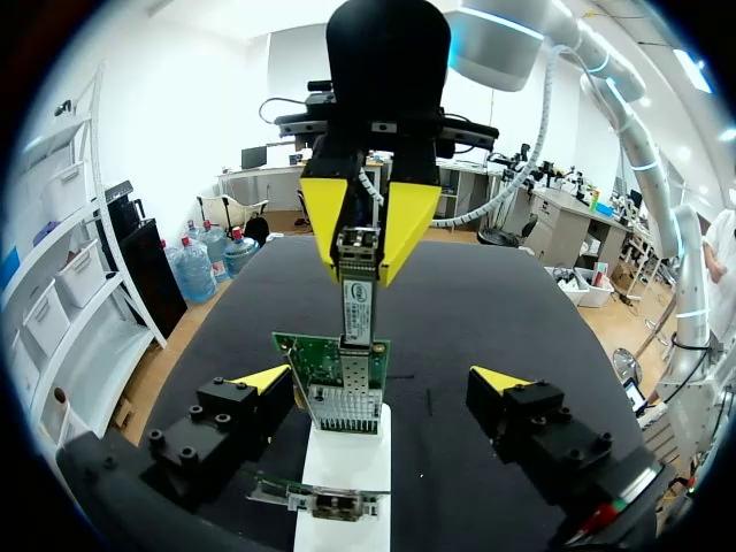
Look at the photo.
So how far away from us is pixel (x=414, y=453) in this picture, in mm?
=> Approximately 192 millimetres.
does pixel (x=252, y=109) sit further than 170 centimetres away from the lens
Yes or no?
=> Yes.
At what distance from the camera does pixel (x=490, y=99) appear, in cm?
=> It's 202.2 centimetres away.
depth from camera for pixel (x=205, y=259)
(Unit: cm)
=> Its depth is about 137.6 centimetres.
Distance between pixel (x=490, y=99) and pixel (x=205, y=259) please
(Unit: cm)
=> Close to 327.9 centimetres.
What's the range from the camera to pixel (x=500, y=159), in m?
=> 1.895 metres or so.
